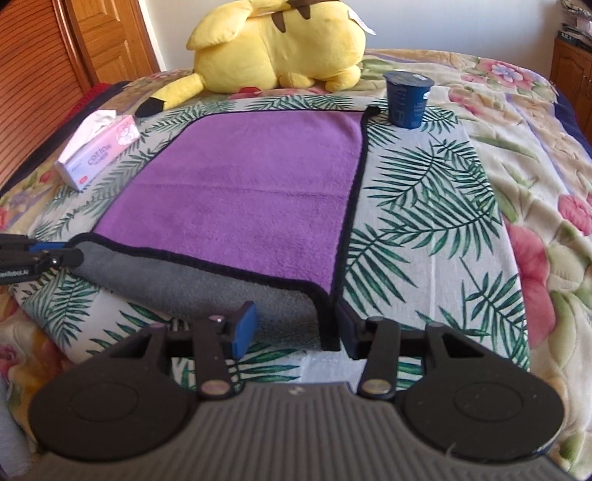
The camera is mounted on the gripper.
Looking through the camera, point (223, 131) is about 14.1 in away.
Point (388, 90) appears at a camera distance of 11.9 in.
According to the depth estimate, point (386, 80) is 11.4 in from the camera.
